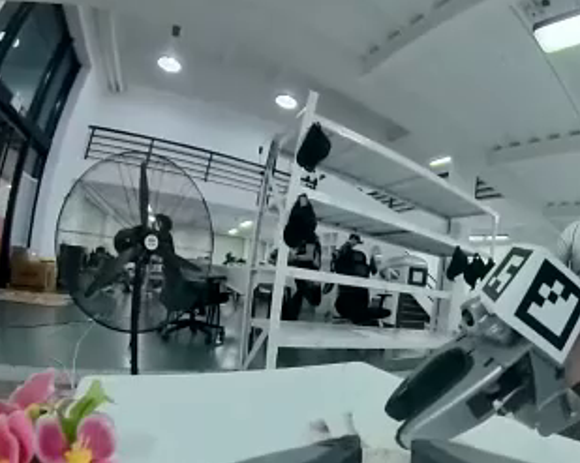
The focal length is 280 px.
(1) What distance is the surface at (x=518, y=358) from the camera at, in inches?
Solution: 5.4 inches
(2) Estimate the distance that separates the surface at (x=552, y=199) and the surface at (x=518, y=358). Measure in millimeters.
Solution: 5264 millimeters
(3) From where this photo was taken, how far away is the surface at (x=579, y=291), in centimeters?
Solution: 13.1 centimeters
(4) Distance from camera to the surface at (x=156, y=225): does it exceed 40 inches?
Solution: Yes
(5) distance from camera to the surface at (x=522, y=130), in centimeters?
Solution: 239.8 centimeters
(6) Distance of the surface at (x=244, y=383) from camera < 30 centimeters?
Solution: No
